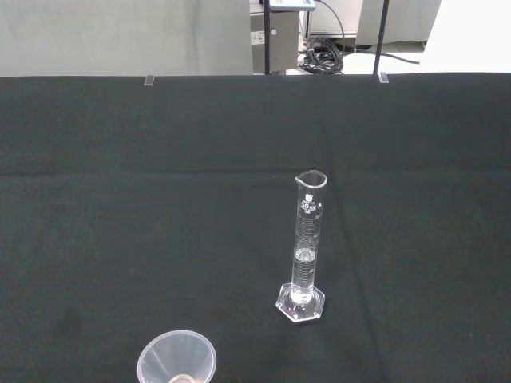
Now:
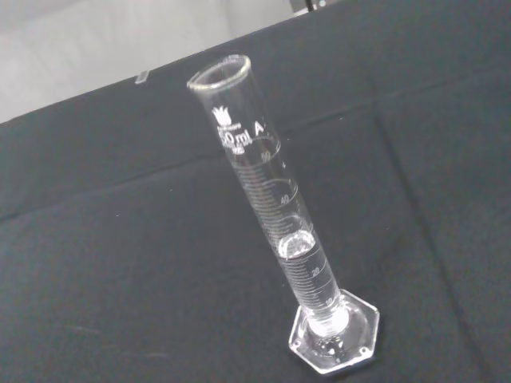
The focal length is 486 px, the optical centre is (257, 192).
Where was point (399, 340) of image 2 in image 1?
[334, 312]
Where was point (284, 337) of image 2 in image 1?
[273, 299]
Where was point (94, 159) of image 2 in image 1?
[118, 144]
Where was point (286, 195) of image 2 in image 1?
[316, 234]
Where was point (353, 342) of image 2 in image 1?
[311, 309]
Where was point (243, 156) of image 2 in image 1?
[308, 214]
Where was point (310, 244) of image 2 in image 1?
[312, 256]
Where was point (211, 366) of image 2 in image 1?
[228, 308]
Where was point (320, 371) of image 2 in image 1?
[293, 320]
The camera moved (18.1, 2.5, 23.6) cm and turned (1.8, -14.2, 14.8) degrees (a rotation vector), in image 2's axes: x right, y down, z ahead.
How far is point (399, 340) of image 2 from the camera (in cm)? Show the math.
Match in image 1: (334, 312)
Lens distortion: small
With the camera's turn undone = (334, 312) rotated by (-1.8, 14.2, -14.8) degrees = (499, 297)
Disparity in x = 499 - 399 = 100 px
Pixels from centre = 499 - 257 = 242 px
Depth = (focal length * move right - pixels from centre * move ahead) / disparity = (486 * 18.1 - 242 * 23.6) / 100 = (8796.6 - 5711.2) / 100 = 3085.4 / 100 = 30.9 cm
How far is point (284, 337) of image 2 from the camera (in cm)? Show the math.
Match in image 1: (273, 299)
Lens distortion: small
With the camera's turn undone = (273, 299) rotated by (-1.8, 14.2, -14.8) degrees = (427, 296)
Disparity in x = 427 - 284 = 143 px
Pixels from centre = 427 - 257 = 170 px
Depth = (focal length * move right - pixels from centre * move ahead) / disparity = (486 * 18.1 - 170 * 23.6) / 143 = (8796.6 - 4012) / 143 = 4784.6 / 143 = 33.5 cm
